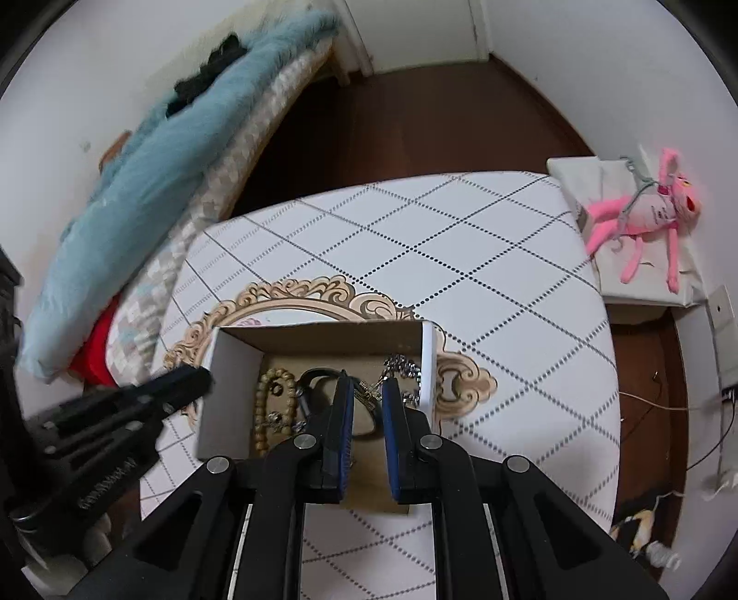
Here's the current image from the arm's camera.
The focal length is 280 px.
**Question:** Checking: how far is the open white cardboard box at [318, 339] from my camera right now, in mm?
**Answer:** About 220 mm from the camera.

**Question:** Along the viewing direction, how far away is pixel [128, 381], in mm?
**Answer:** Around 341 mm.

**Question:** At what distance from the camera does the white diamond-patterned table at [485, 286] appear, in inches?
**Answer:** The camera is 9.5 in from the white diamond-patterned table at [485, 286].

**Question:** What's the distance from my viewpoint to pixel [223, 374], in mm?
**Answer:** Around 223 mm.

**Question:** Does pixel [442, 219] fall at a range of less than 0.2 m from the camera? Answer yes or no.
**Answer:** No.

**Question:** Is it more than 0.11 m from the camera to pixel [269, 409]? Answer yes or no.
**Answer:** Yes.

